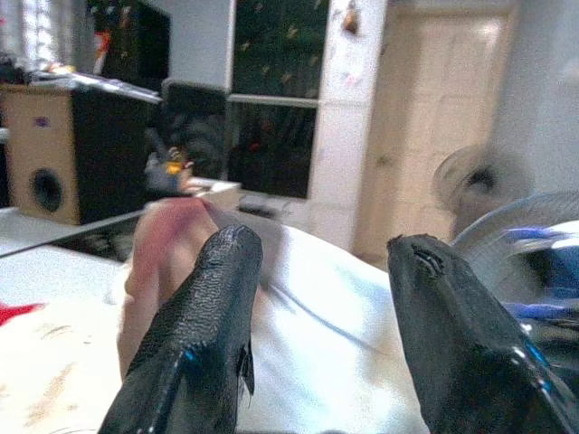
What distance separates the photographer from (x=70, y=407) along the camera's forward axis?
0.301m

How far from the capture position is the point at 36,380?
1.050 ft

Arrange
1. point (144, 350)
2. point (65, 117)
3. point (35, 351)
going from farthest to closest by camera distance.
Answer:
point (65, 117)
point (35, 351)
point (144, 350)

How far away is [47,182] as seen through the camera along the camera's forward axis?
91.2 cm

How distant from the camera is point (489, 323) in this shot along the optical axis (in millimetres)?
62

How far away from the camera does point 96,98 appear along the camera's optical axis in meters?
0.903

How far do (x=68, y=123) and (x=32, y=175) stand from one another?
0.615 feet

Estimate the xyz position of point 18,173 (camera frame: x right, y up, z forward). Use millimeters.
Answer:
(-710, 115, 930)

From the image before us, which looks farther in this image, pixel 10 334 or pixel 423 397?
pixel 10 334

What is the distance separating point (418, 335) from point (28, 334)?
423 mm

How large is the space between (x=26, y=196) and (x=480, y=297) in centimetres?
113.9

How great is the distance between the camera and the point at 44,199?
36.35 inches

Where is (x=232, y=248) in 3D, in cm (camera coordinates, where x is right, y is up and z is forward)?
(-1.3, -0.7, 8.2)

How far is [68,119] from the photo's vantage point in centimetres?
85.5

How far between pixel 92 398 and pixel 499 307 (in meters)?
0.355

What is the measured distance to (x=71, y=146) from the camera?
86.9 centimetres

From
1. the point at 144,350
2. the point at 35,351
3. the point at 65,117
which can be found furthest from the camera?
the point at 65,117

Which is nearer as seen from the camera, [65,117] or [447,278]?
[447,278]

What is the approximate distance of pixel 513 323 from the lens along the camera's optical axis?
0.062 metres

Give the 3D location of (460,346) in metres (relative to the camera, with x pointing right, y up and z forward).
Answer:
(0.029, -0.022, 0.062)

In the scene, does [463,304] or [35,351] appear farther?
[35,351]

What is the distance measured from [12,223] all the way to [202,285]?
1052 mm
